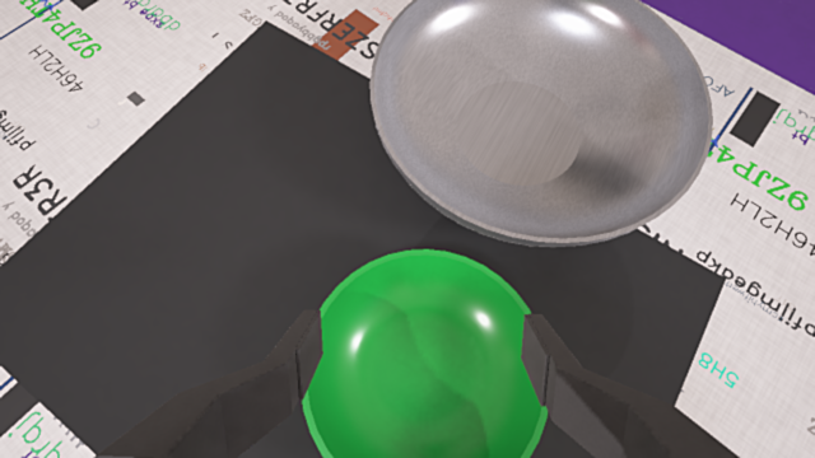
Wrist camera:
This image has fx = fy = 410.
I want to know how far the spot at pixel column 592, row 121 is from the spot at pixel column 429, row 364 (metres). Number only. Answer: 0.188
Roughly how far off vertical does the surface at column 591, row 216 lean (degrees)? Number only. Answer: 55
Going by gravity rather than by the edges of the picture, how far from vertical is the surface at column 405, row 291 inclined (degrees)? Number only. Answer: 49
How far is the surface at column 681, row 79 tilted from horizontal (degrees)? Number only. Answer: 73
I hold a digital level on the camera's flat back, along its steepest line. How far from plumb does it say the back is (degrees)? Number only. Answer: 69
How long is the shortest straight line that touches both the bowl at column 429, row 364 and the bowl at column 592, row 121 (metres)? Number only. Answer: 0.014
